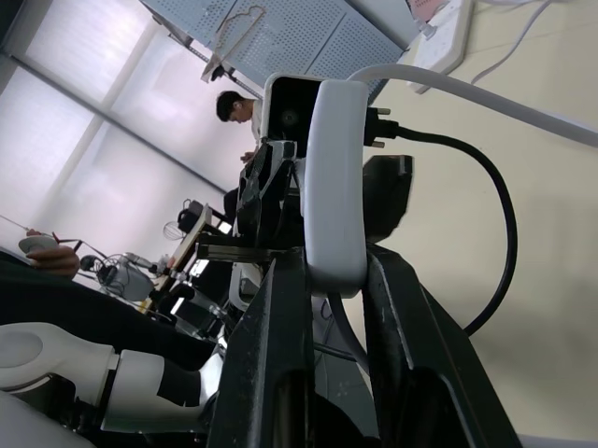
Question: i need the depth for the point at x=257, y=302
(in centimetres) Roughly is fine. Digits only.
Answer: 7

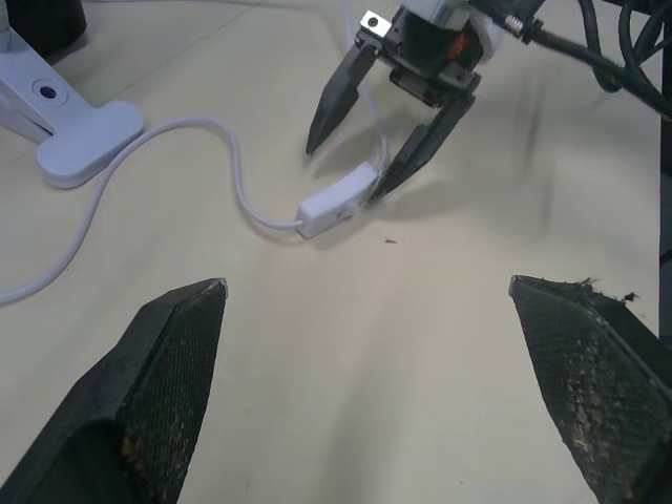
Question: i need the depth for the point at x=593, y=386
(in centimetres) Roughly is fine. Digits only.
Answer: 7

